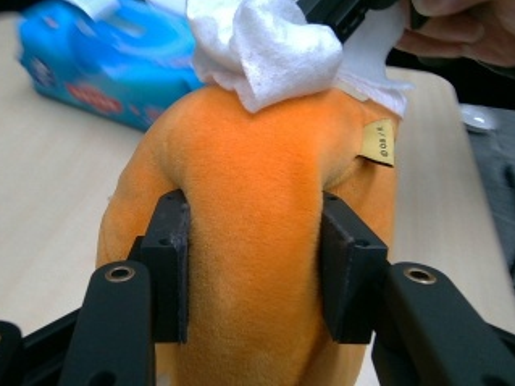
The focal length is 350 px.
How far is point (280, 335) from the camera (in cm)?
8.3
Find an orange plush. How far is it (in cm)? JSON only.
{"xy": [262, 209], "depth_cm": 8.7}
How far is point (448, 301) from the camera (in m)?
0.06
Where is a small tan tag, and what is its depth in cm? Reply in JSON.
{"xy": [380, 144], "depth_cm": 11.9}
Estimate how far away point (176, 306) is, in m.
0.08
